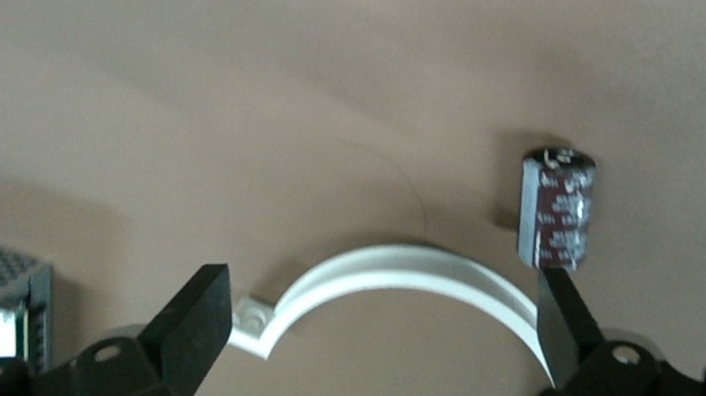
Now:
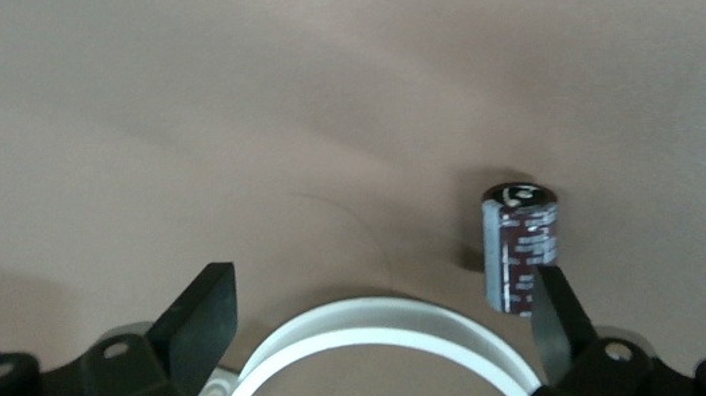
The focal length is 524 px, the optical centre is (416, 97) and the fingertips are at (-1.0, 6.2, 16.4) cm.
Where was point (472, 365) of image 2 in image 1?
[498, 315]
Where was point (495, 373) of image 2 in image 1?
[519, 325]
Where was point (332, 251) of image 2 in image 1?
[372, 198]
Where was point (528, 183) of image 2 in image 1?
[567, 148]
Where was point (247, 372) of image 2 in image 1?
[281, 306]
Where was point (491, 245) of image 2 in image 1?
[528, 202]
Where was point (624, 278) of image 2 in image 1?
[651, 247]
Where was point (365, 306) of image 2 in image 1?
[399, 253]
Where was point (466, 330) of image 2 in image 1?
[494, 283]
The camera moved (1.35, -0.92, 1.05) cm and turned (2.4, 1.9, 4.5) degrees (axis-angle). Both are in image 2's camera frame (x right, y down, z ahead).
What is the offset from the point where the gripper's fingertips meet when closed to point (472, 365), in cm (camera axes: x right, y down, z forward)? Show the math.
Same point in image 1: (498, 315)
Lens distortion: small
With the camera's turn undone = (498, 315) rotated by (-2.4, -1.9, -4.5) degrees = (500, 333)
Disparity in y = 333 − 365 = -32 px
Pixels from centre = 333 − 97 = 236 px
Depth = (focal length × move down − pixels from centre × move ahead) / disparity = (524 × (-0.92) − 236 × 1.05) / (-32) = (-482.08 − 247.8) / (-32) = -729.88 / (-32) = 22.8 cm
Right of the camera = (x − centre x) × depth / focal length = (472 − 416) × 22.8 / 524 = 2.4 cm
Down from the camera = (y − centre y) × depth / focal length = (365 − 97) × 22.8 / 524 = 11.7 cm
Offset = (right, down, depth) − fingertips = (2.4, 11.7, 22.8) − (-1.0, 6.2, 16.4) = (3.4, 5.5, 6.4) cm
Between the fingers? no
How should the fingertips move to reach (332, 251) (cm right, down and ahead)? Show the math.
Same point in image 1: (372, 198)
Lens distortion: small
With the camera's turn undone = (372, 198) rotated by (-2.4, -1.9, -4.5) degrees = (363, 225)
Disparity in x = 363 − 332 = 31 px
Pixels from centre = 363 − 416 = -53 px
Depth = (focal length × move right − pixels from centre × move ahead) / disparity = (524 × 1.35 − (-53) × 1.05) / 31 = (707.4 − (-55.65)) / 31 = 763.05 / 31 = 24.6 cm
Right of the camera = (x − centre x) × depth / focal length = (332 − 416) × 24.6 / 524 = -3.9 cm
Down from the camera = (y − centre y) × depth / focal length = (251 − 97) × 24.6 / 524 = 7.2 cm
Offset = (right, down, depth) − fingertips = (-3.9, 7.2, 24.6) − (-1.0, 6.2, 16.4) = (-2.9, 1.0, 8.2) cm
Between the fingers? no
